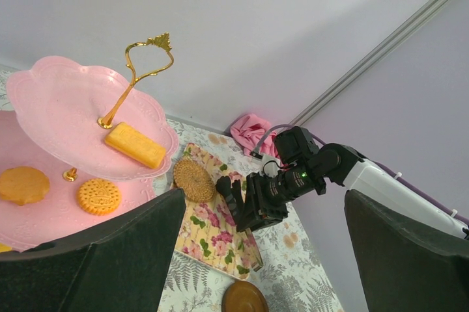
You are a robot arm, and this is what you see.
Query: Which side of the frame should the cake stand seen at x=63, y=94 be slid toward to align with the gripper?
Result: right
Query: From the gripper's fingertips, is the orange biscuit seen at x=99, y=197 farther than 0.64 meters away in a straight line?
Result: nope
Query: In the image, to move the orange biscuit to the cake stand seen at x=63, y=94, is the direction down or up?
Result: up
